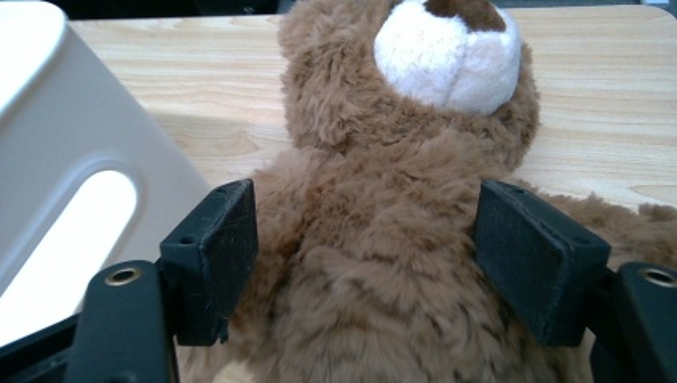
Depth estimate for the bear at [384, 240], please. 109 mm
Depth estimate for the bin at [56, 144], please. 118 mm
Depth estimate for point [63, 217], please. 124 mm
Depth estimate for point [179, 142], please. 294 mm
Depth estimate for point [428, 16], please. 132 mm
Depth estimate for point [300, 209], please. 118 mm
